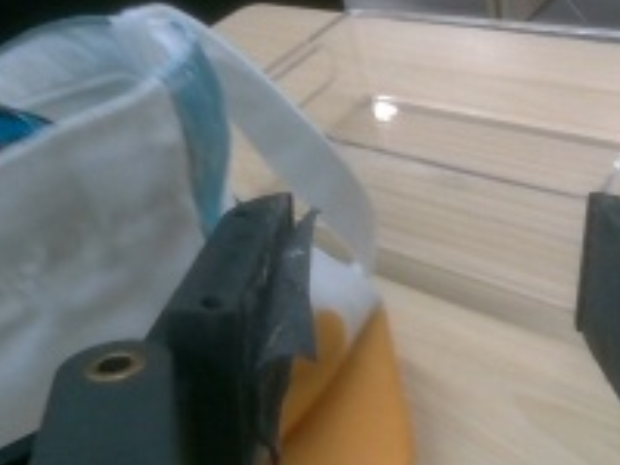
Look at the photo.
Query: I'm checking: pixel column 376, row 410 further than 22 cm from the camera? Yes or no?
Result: yes
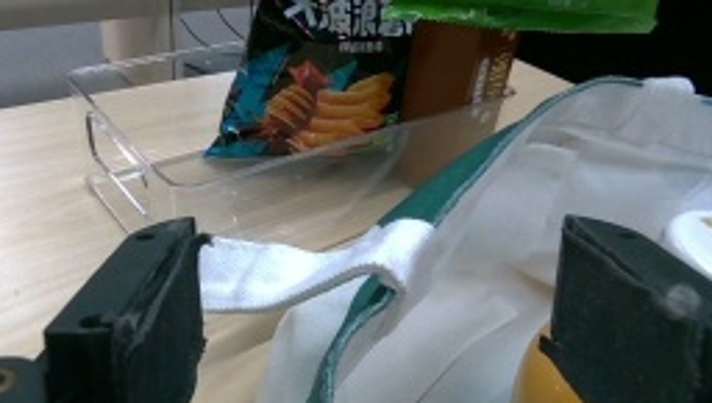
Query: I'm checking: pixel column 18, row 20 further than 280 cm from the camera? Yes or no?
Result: no
